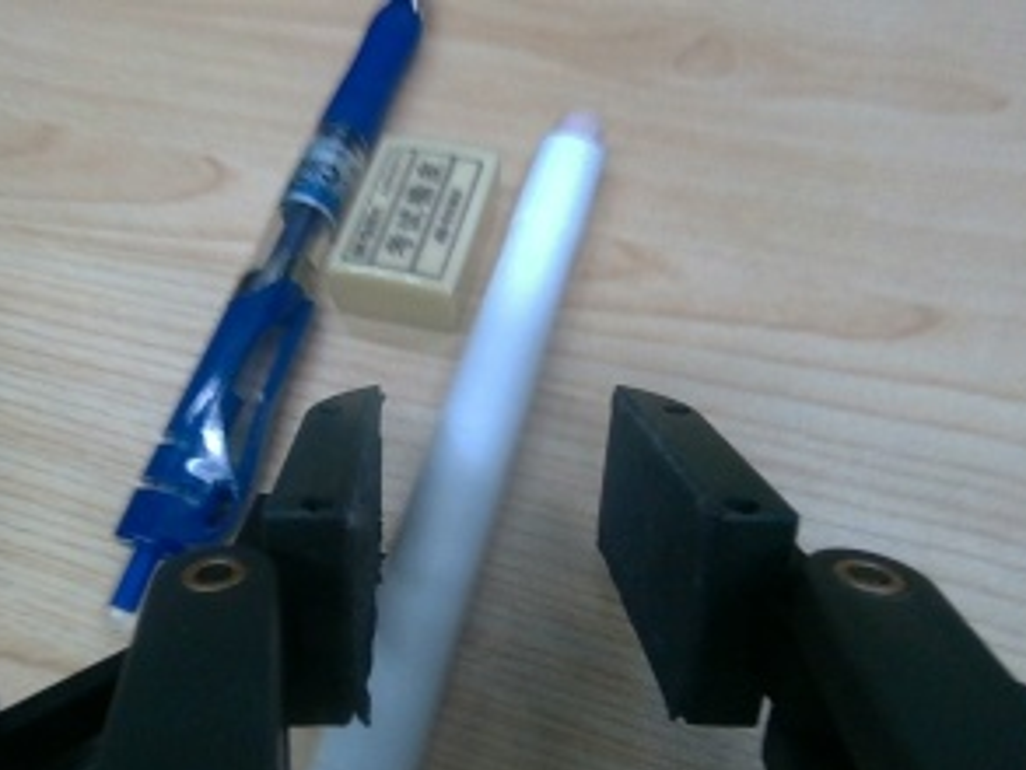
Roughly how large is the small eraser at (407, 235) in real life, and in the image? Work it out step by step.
Physical size ≈ 3.3 cm
Opposite edges: (384, 315), (435, 144)
Size in pixels = √((435 - 384)² + (315 - 144)²) = 178 px
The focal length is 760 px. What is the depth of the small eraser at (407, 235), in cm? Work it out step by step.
Distance = focal length · physical size / size in pixels = 760 · 3.3 / 178 = 14.1 cm
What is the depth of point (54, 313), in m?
0.141
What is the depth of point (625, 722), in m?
0.103
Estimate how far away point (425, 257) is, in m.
0.126
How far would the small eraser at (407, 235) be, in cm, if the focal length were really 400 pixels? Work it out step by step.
Distance = focal length · physical size / size in pixels = 400 · 3.3 / 178 = 7.4 cm
